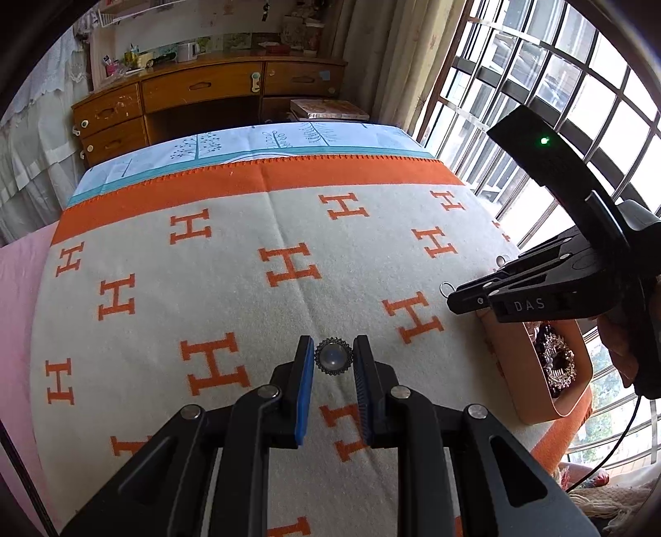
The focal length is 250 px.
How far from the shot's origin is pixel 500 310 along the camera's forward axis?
118mm

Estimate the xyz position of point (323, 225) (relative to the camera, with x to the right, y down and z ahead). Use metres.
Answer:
(-0.006, -0.057, 0.264)

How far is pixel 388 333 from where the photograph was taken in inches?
8.17

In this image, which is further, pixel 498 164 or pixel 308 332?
pixel 498 164

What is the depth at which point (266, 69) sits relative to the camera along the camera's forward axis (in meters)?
0.709

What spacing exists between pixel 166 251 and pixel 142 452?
21.5cm

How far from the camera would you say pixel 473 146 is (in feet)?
2.217

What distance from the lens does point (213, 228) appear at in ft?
0.782

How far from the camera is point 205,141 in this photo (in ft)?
1.119

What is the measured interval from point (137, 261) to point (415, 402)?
260mm

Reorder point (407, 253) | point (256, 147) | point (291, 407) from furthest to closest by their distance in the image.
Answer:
point (256, 147) > point (407, 253) > point (291, 407)

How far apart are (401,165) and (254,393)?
0.398 metres

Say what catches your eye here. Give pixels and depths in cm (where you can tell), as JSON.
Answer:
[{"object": "wooden desk", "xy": [198, 95], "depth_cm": 69.6}, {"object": "blanket", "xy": [231, 264], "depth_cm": 21.8}, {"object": "orange-pink box", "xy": [512, 364], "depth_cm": 18.8}, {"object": "thin silver ring", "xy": [445, 288]}]

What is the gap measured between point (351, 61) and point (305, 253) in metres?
1.055

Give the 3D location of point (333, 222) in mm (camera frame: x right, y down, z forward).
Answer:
(5, -62, 269)

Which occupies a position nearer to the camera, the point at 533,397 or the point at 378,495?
the point at 378,495

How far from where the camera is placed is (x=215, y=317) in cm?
18.9

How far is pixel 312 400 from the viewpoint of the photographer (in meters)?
0.167
